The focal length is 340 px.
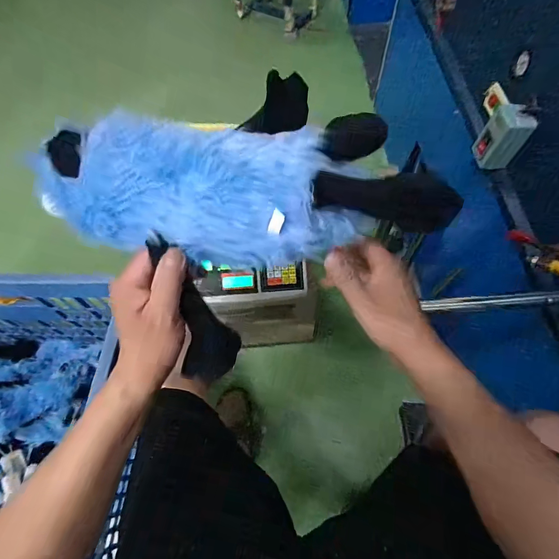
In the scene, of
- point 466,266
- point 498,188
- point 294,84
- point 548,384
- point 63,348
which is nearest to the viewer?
point 294,84

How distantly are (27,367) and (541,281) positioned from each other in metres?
1.230

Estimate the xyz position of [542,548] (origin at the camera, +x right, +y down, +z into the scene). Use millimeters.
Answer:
(200, 205, 260)

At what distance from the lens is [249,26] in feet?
6.627

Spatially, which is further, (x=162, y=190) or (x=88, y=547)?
(x=88, y=547)

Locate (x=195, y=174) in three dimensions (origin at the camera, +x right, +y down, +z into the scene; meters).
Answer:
(-0.066, -0.083, 0.268)

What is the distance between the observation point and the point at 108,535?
2.084 feet

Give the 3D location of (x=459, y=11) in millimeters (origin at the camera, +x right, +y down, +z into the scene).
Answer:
(425, -632, 805)

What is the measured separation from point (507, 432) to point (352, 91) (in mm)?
2109

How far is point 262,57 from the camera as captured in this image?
2058 mm

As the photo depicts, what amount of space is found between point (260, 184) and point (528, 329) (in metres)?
0.576

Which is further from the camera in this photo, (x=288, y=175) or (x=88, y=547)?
(x=88, y=547)

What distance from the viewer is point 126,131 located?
279mm

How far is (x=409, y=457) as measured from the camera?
54.7 cm

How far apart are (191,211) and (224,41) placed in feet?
7.812

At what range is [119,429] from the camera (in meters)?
0.303

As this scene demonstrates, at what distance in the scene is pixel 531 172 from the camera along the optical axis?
0.611 m

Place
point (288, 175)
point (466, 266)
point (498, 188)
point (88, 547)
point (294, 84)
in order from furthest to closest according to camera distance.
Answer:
point (466, 266) → point (498, 188) → point (294, 84) → point (88, 547) → point (288, 175)

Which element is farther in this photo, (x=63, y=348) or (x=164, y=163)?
(x=63, y=348)

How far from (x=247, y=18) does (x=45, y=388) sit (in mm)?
2183

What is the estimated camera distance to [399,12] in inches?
45.62

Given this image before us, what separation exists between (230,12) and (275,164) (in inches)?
92.22

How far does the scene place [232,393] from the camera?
101.7 cm
